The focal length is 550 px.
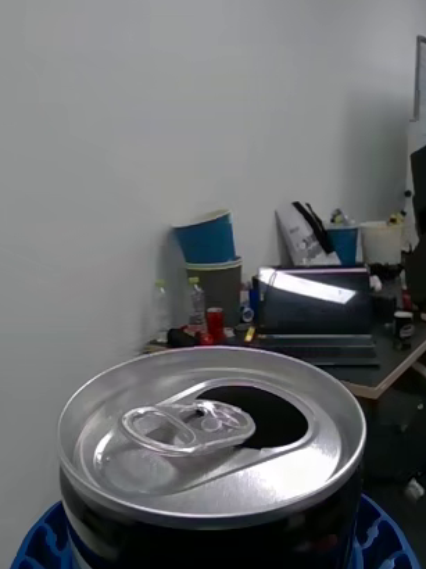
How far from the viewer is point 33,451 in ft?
4.889

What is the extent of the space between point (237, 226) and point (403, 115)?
1961 mm

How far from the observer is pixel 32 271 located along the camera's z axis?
1.445 m

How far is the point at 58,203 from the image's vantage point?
150.0 centimetres

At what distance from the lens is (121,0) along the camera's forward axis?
1.622 meters

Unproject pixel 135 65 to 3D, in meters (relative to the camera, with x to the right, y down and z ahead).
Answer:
(-0.236, -0.661, 1.686)

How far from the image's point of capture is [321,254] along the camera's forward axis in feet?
8.210

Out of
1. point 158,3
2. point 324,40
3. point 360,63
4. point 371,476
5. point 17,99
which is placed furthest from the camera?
point 360,63

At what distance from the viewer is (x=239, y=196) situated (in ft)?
7.160

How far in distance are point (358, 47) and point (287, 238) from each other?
48.35 inches

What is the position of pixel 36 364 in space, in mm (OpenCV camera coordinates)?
(-482, 219, 1478)

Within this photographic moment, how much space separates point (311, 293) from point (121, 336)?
2.054ft

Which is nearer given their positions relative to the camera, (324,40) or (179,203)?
(179,203)

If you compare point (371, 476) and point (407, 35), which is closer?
point (371, 476)

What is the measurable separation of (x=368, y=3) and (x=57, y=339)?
100.91 inches

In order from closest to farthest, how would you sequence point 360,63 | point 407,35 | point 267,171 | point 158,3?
point 158,3
point 267,171
point 360,63
point 407,35

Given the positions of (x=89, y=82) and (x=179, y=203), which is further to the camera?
(x=179, y=203)

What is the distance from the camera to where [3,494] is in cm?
142.1

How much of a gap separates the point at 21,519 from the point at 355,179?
2410mm

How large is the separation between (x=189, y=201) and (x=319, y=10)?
129.8cm

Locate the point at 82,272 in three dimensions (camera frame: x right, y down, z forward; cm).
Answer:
(-37.6, -3.2, 158.0)

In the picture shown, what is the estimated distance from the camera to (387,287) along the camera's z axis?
228.9 centimetres

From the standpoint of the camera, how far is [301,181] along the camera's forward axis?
2.584 meters
